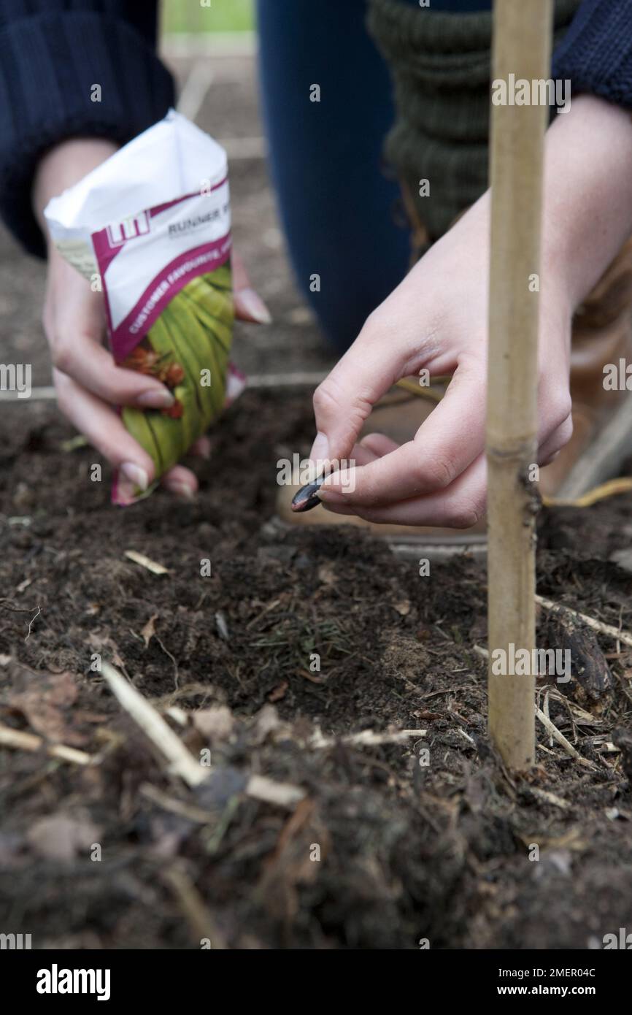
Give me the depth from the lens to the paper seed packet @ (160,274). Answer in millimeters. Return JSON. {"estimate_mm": 592}
